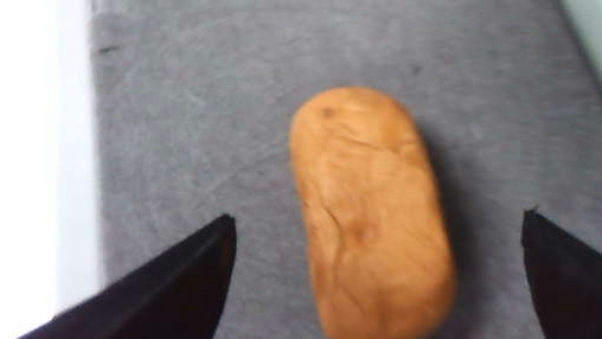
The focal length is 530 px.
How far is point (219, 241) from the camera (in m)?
0.11
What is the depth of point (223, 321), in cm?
20.2
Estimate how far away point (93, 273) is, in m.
0.21
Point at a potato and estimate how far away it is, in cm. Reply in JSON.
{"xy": [370, 217], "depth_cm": 17.2}
